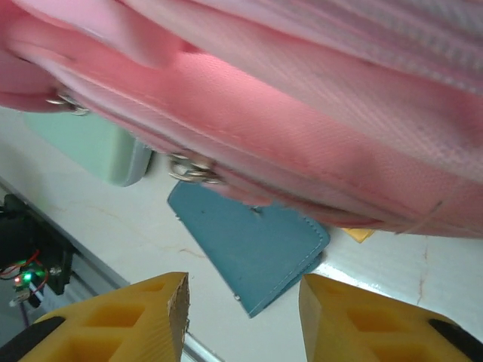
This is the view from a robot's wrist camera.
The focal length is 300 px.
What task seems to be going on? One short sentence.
The gripper seems to be handling items on a table, perhaps about to pick something up.
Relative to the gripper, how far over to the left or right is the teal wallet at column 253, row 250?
0.006 meters right
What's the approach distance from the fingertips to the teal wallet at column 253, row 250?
0.078 meters
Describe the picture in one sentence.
A close-up pink fabric bag with zips fills the top of the view, with a dark teal wallet-like item and a pale green object on a light marbled surface beyond a gripper's yellow fingers.
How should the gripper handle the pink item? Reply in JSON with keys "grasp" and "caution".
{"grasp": "pinch a fold of the fabric firmly", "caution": "it is soft and may sag, and the zip pulls could snag"}
